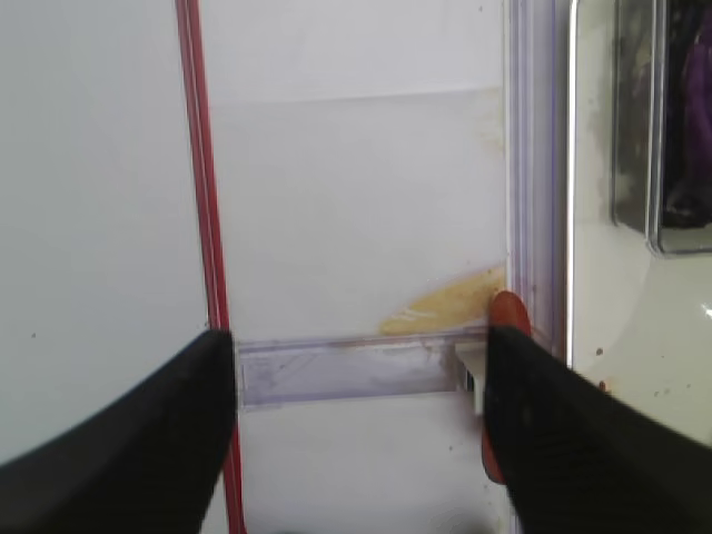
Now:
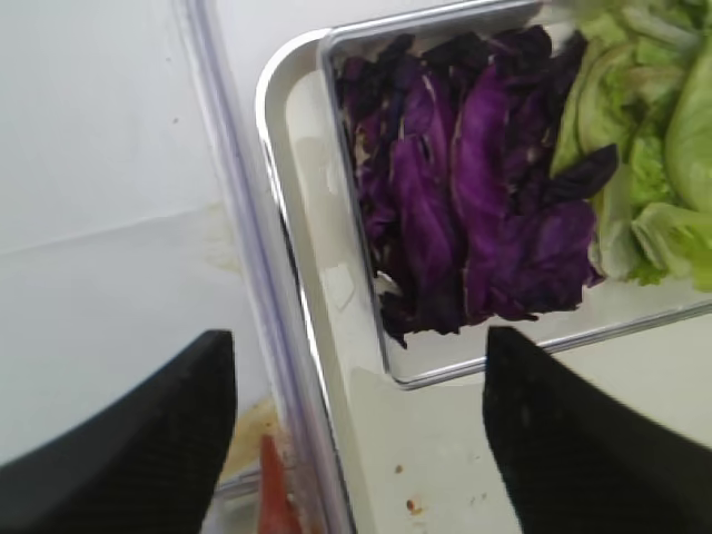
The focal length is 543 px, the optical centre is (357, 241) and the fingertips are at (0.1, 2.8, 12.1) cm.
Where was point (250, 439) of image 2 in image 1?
[479, 299]
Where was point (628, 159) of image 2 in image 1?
out of view
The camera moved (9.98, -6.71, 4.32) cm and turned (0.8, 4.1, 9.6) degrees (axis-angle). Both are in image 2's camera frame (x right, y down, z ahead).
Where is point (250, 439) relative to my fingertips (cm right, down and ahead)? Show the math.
Same point in image 1: (479, 299)
Lens distortion: small
Corrected for the turn = (479, 299) rotated by (-0.8, -4.1, -9.6) degrees = (448, 288)
Shift in x = 448 - 250 = 198 px
Pixels from centre = 448 - 357 = 91 px
Depth = (focal length · move right - pixels from centre · move ahead) / shift = (543 · 9.98 - 91 · 4.32) / 198 = (5419.14 - 393.12) / 198 = 5026.02 / 198 = 25.4 cm
Right of the camera = (x - centre x) · depth / focal length = (250 - 357) · 25.4 / 543 = -5.0 cm
Down from the camera = (y - centre y) · depth / focal length = (439 - 241) · 25.4 / 543 = 9.3 cm
Offset = (right, down, depth) - fingertips = (-5.0, 9.3, 25.4) - (0.1, 2.8, 12.1) = (-5.1, 6.5, 13.3) cm
Is that point where the fingertips would close? no
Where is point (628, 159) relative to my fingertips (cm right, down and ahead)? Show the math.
Same point in image 1: out of view, so can't triangulate
Depth by eye ≈ 23.7 cm
Right of the camera ≈ 11.7 cm
Down from the camera ≈ -3.5 cm
Offset = (right, down, depth) - fingertips = (11.7, -3.5, 23.7) - (0.1, 2.8, 12.1) = (11.6, -6.3, 11.6) cm
Is that point where the fingertips would close? no
